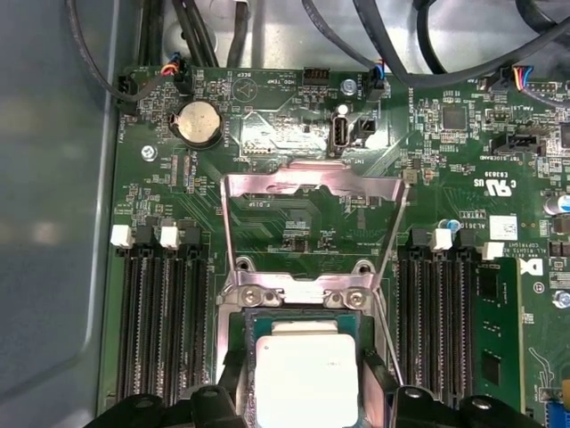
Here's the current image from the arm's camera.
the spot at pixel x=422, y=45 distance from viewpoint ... 0.181 meters.
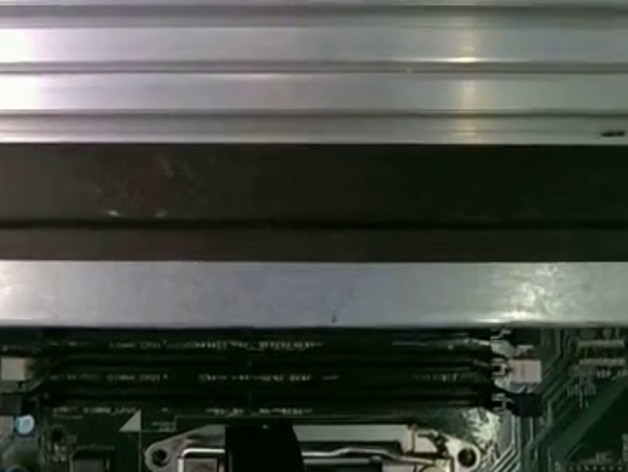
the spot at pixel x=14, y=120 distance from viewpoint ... 0.239 meters.
